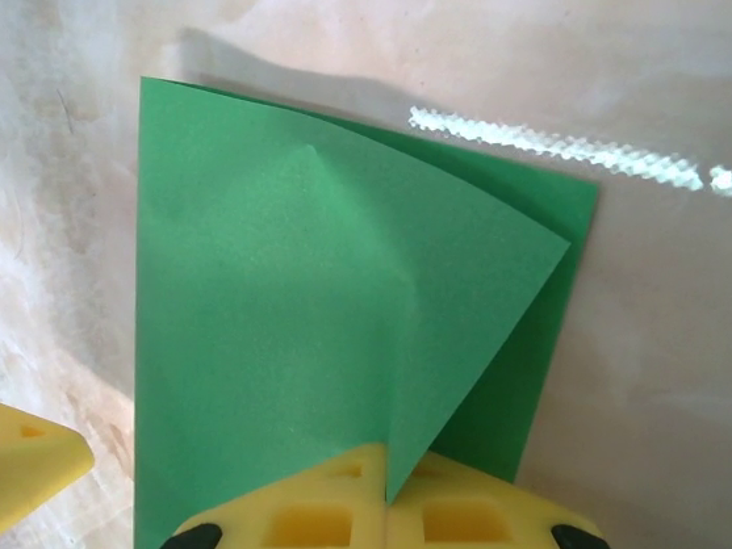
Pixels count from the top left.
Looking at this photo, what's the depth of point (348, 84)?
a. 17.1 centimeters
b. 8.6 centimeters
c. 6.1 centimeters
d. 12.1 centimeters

b

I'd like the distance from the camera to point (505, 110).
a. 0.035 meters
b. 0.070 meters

b

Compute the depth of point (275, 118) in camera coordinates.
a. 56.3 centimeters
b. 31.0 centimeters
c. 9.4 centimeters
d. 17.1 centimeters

c

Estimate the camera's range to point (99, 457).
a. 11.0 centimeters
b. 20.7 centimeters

b

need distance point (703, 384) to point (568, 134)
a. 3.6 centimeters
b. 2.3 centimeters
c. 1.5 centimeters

a

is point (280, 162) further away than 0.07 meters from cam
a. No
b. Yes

b

